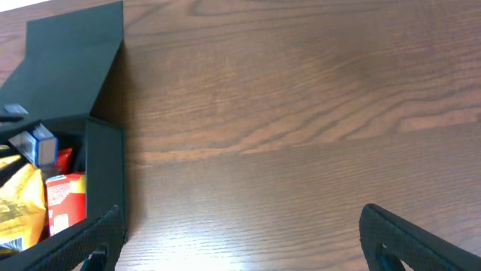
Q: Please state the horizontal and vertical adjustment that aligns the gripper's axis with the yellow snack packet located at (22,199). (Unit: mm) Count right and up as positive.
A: (-297, -148)
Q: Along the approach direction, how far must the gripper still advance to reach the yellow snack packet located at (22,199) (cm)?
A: 19.1
